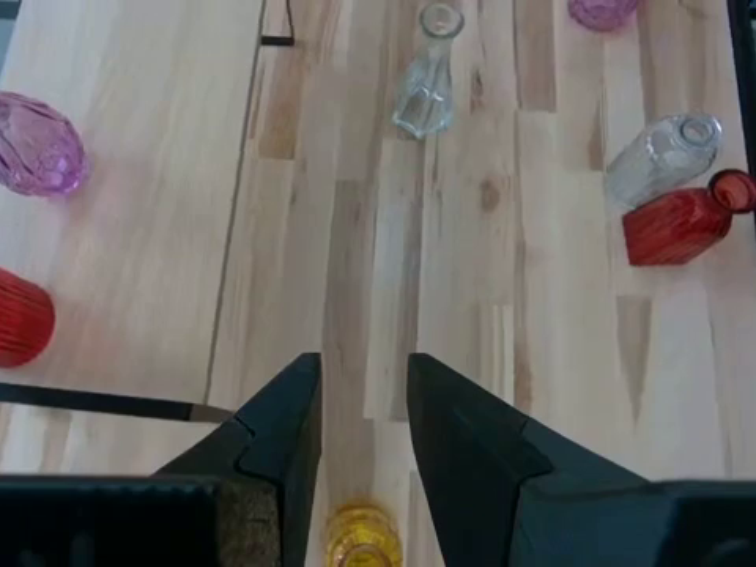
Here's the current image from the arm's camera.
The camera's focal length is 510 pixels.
**Numbering the items starting from the image's left edge, which gets number 1, the yellow vase seen at (364,544) or the purple vase seen at (25,139)?**
the purple vase

**In the camera's view, which way would the purple vase seen at (25,139) need to slide to line up with the yellow vase seen at (364,544): left or right?**
right

